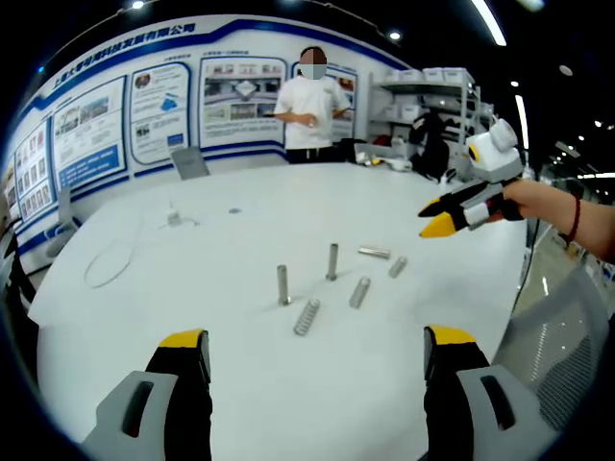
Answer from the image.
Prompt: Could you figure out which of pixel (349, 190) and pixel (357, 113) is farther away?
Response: My answer is pixel (357, 113).

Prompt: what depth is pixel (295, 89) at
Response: About 1284 mm from the camera.

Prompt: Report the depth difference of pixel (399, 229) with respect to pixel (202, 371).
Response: Pixel (399, 229) is 397 mm farther back.

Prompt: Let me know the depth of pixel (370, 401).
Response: It's 139 mm away.

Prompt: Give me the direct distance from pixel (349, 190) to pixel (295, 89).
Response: Around 1150 mm.

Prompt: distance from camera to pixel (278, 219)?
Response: 484 mm or so.

